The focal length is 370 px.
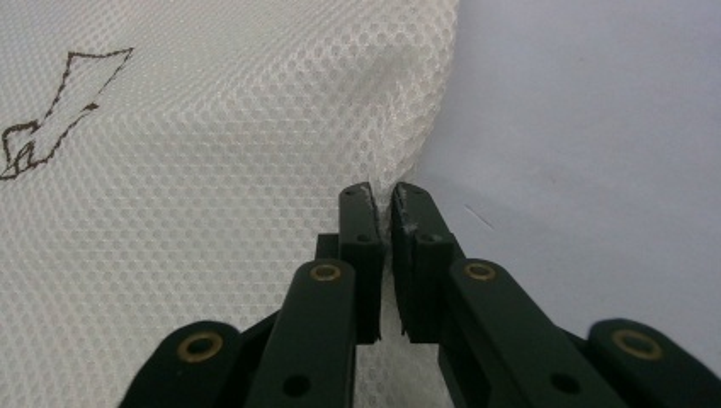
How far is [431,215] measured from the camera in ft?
0.274

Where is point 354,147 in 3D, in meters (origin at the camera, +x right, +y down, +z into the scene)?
(-0.002, -0.017, 0.112)

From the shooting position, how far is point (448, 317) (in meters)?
0.073

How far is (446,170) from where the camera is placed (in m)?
0.125

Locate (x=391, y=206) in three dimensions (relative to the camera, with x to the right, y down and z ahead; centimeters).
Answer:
(0.8, 0.1, 9.7)

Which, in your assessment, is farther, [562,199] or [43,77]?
[43,77]

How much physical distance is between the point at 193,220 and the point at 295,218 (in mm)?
35

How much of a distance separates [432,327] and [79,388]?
0.098m

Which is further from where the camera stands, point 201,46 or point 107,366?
point 201,46

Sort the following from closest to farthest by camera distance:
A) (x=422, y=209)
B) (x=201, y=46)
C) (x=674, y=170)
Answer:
(x=422, y=209) → (x=674, y=170) → (x=201, y=46)

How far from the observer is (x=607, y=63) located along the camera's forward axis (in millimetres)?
128

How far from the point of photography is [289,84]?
0.118 meters

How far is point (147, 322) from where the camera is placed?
106mm

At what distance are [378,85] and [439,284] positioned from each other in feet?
0.213

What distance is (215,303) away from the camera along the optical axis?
0.343 ft

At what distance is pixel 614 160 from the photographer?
116 mm

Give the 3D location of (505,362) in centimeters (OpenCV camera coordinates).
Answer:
(2.0, 2.2, 5.0)

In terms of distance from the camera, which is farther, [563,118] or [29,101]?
[29,101]

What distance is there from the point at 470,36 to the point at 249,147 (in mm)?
94

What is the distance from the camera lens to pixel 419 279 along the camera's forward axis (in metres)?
0.075

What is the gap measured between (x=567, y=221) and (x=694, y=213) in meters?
0.034

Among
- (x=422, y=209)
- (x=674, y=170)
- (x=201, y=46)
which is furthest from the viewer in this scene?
(x=201, y=46)
